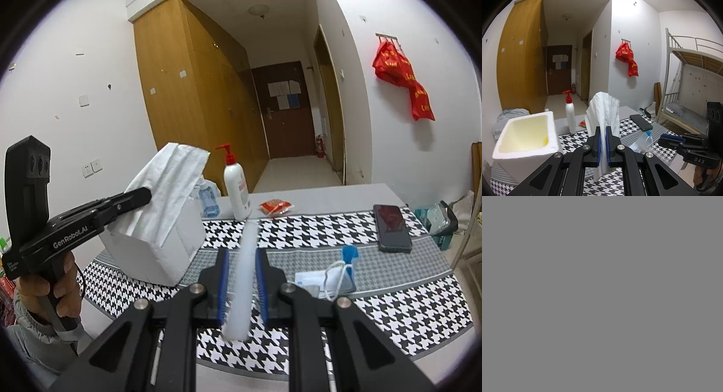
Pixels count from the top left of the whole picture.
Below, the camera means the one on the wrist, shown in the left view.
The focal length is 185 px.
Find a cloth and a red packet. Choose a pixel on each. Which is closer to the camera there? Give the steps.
Cloth: at (171, 187), depth ~ 18.9 cm
Red packet: at (275, 206), depth ~ 46.9 cm
Comparison: 18.9 < 46.9
Closer to the camera: cloth
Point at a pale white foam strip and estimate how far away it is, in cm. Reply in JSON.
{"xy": [243, 271], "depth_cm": 12.0}
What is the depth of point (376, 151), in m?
1.03
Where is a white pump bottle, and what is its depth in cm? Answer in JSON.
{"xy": [236, 187], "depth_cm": 45.2}
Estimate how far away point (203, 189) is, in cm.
51.9
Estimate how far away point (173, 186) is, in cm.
19.0
